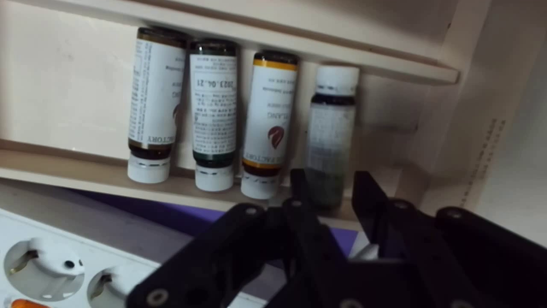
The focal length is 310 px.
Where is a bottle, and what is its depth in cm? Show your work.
Pixel: (331, 124)
Opposite edges: (307, 134), (352, 140)
Apparent size = √((352 - 307)² + (140 - 134)²) = 45 px
Real size ≈ 2.4 cm
Depth = focal length × real size / apparent size = 310 × 2.4 / 45 = 16.5 cm
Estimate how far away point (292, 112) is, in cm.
18.4
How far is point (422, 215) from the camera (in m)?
0.127
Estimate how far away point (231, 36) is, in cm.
14.9
